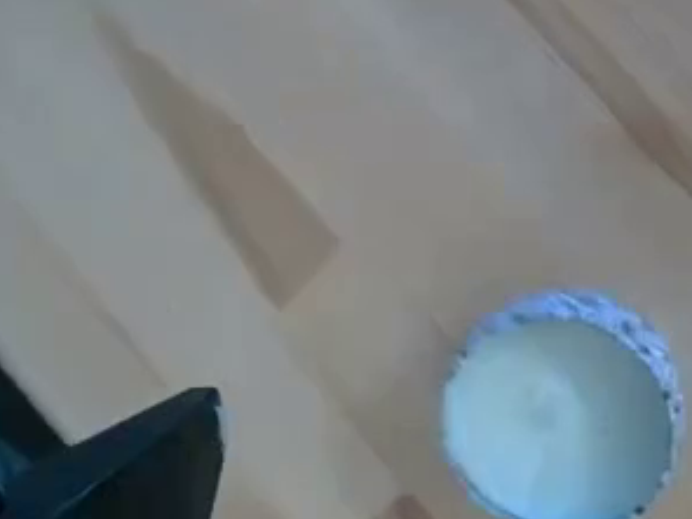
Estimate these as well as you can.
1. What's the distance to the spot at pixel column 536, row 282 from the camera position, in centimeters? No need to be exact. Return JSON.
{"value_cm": 22}
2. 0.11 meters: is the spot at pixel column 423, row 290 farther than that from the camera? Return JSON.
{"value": true}
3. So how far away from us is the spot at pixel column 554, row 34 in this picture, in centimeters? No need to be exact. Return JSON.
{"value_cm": 20}
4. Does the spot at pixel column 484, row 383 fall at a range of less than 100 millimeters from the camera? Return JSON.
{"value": false}
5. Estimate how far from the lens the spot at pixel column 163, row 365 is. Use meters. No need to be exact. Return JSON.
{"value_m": 0.27}
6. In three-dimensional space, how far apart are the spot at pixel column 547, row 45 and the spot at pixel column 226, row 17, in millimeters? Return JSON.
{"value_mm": 101}
